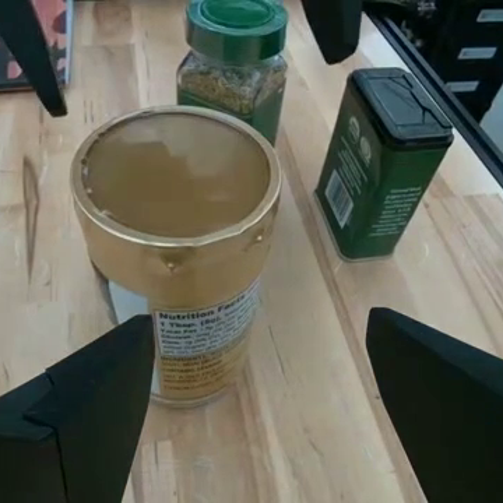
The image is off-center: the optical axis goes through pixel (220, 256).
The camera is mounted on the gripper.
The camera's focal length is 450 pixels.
Question: Compute the position of the green-lidded jar relative to the camera in metres. Axis convention: x right, y down, z forward.
Answer: [0.006, -0.083, 0.194]

